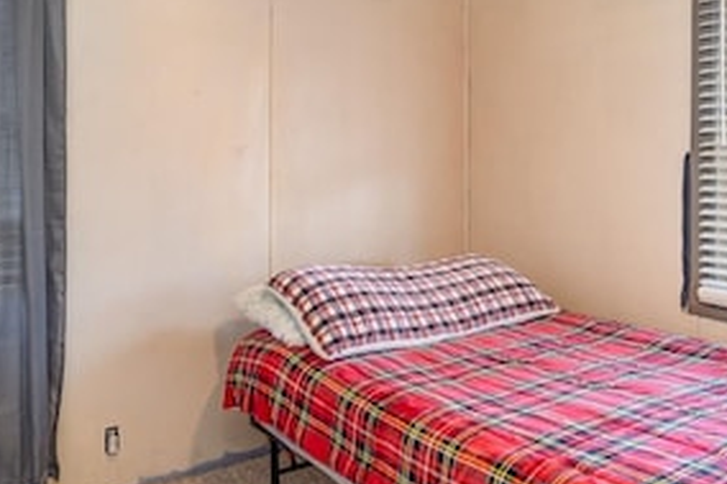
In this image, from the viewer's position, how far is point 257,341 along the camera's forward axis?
2.96m

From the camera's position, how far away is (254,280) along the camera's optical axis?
334 cm

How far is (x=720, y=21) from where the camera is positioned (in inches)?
120

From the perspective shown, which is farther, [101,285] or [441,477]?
[101,285]

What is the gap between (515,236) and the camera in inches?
153

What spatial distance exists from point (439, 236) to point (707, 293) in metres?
1.28

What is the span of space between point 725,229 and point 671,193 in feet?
0.79

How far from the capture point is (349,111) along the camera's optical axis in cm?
359

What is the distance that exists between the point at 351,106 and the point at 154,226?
1.15m

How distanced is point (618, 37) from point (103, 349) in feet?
8.31

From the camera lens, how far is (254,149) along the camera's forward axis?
3.27 meters

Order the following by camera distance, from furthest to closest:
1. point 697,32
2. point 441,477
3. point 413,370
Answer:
point 697,32, point 413,370, point 441,477

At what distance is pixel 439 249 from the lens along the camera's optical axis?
4.02 m

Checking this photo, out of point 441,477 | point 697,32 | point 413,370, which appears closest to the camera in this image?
point 441,477

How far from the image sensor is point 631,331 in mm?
3157

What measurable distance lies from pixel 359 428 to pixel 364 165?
160cm

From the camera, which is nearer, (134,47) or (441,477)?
(441,477)

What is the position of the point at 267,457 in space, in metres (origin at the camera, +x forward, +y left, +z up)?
(3.45, 0.45, -0.94)

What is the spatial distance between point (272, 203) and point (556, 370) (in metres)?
1.38

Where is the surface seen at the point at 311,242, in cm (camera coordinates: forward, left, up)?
(352, 26, 1)

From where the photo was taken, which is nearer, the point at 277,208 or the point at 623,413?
the point at 623,413

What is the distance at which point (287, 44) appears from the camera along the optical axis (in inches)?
131

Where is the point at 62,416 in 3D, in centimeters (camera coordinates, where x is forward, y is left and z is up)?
(285, 116, -66)
